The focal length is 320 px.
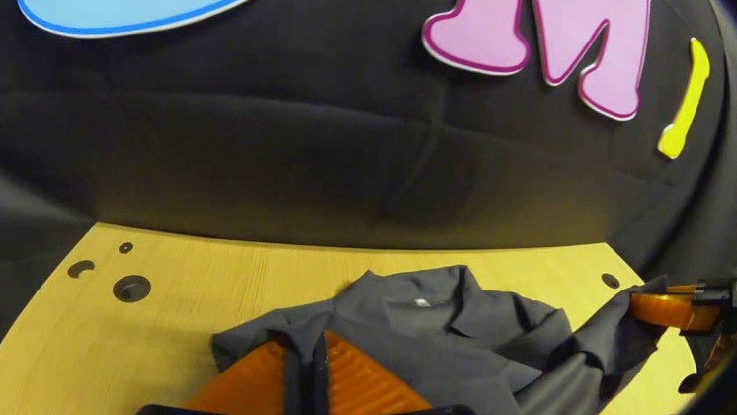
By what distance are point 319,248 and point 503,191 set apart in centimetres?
27.2

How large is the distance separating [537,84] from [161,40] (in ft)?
1.181

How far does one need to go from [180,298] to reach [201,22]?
13.47 inches

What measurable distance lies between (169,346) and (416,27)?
42.5 cm

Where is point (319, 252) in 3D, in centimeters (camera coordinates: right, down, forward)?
(-6.9, 7.4, 44.5)

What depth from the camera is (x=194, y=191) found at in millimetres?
329

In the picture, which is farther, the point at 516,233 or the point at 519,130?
the point at 516,233

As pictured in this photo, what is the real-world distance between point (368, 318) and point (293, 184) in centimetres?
19.3

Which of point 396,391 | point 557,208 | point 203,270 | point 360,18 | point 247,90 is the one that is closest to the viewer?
point 396,391

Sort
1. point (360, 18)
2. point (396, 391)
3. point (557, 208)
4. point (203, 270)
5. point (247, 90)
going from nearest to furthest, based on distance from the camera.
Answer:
point (396, 391) < point (360, 18) < point (247, 90) < point (203, 270) < point (557, 208)

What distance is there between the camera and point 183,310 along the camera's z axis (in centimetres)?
30.5

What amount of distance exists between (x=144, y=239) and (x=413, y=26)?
471mm

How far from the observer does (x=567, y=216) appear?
0.453 m

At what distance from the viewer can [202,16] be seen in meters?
0.178

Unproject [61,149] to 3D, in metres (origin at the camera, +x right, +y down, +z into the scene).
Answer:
(-0.358, -0.076, 0.236)

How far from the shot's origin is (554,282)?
1.494 ft

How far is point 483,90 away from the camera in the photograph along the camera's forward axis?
0.275 meters

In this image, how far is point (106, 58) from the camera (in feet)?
0.587

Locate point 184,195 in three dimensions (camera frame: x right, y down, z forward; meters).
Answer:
(-0.218, -0.015, 0.331)

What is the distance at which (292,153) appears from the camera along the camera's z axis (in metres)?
0.304

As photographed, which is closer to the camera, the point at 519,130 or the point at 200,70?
the point at 200,70

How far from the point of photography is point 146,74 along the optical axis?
0.672 feet

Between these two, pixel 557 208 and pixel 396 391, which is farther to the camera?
pixel 557 208
